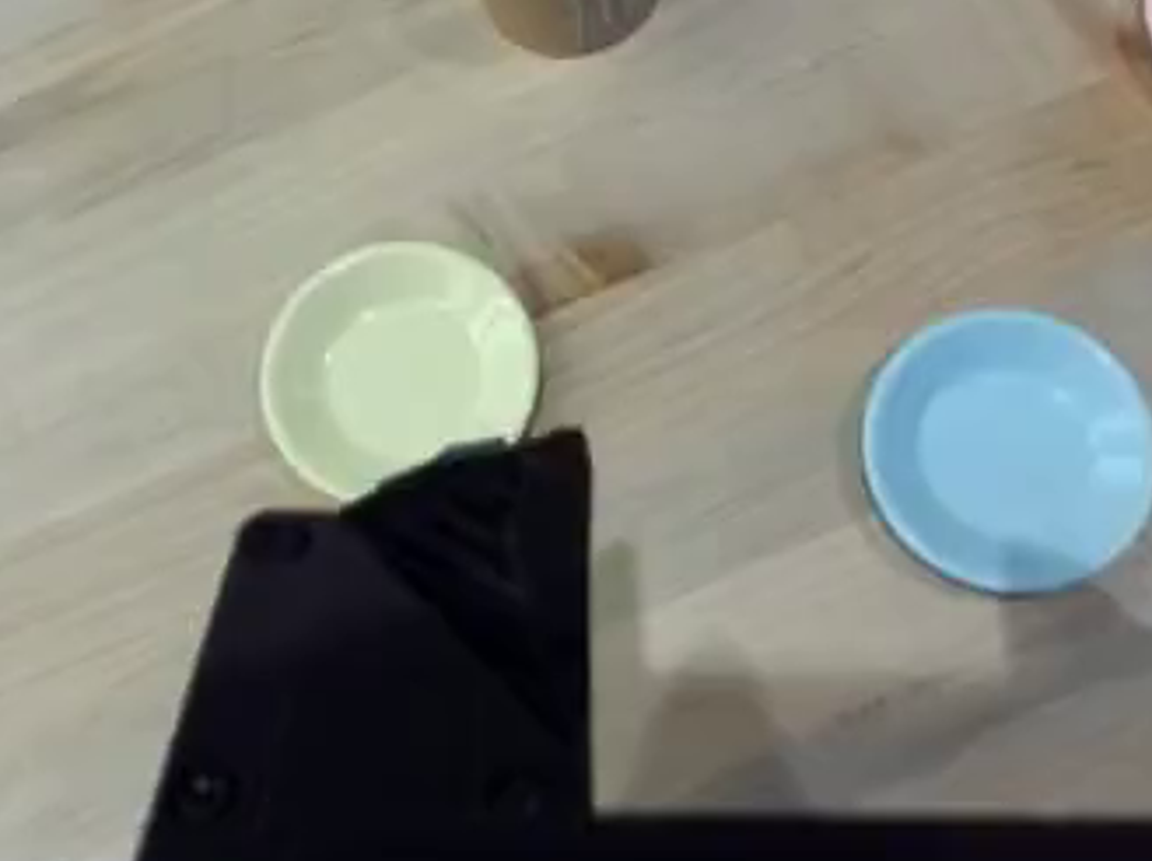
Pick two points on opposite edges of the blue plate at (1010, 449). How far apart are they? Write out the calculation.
Physical span ≈ 7.9 cm
Opposite edges: (1010, 309), (1010, 593)
Span in the image = 593 − 309 = 284 px
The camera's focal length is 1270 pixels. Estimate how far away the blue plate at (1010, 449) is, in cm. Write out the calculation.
Distance = focal length × physical span ÷ span in the image = 1270 × 7.9 ÷ 284 = 35.3 cm
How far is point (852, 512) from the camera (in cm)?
35.5
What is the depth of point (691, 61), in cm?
39.7
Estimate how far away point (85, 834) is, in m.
0.34
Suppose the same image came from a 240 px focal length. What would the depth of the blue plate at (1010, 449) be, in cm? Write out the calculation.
Distance = focal length × physical span ÷ span in the image = 240 × 7.9 ÷ 284 = 6.7 cm
